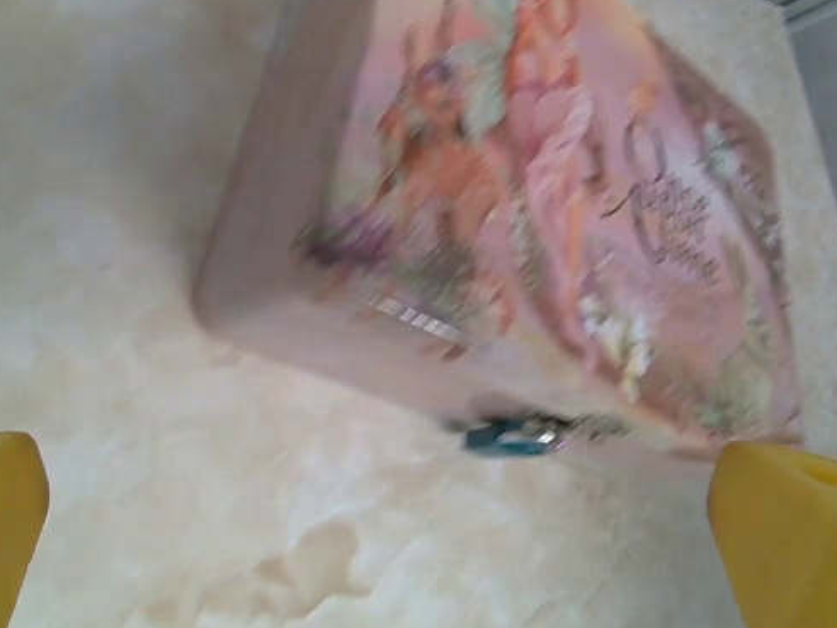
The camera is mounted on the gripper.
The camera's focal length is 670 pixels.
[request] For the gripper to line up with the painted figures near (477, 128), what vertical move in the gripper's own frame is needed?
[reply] Around 9 millimetres up, I think.
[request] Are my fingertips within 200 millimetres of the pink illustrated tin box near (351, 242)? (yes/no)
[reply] yes
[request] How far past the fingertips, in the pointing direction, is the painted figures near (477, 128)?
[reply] The painted figures near (477, 128): 130 millimetres.
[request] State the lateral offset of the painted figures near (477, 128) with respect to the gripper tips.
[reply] 31 millimetres right, roughly.
